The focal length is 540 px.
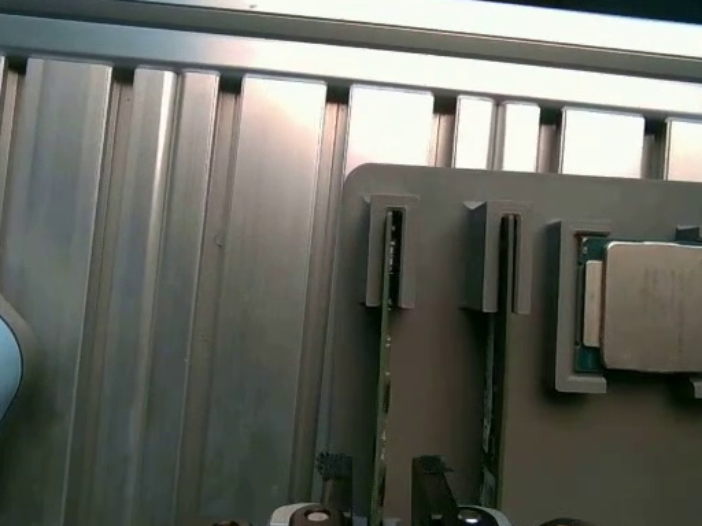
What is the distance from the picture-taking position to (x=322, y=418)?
0.641 feet

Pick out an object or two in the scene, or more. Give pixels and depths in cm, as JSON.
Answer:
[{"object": "ram", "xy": [384, 366], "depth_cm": 16.9}, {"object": "counter", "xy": [195, 271], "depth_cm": 19.8}, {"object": "grey holder", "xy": [632, 477], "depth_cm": 18.8}]

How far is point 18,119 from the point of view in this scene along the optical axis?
0.650ft

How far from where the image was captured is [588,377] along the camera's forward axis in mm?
179

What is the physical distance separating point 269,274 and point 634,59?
0.16 metres

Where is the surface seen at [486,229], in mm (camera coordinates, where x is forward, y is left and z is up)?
(167, -42, 10)

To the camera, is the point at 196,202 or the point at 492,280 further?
the point at 196,202

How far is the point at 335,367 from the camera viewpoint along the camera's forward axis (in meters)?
0.19

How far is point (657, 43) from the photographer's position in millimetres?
201

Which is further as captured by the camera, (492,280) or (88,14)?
(88,14)

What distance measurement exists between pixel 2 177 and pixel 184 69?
78mm

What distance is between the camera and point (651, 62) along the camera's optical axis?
20.2cm

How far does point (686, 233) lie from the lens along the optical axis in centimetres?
18.6

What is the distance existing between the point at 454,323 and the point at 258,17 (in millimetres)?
134

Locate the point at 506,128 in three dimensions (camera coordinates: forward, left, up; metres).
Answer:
(0.200, -0.058, 0.050)

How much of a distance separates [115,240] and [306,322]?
0.249ft

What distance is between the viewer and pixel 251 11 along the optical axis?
20.0cm
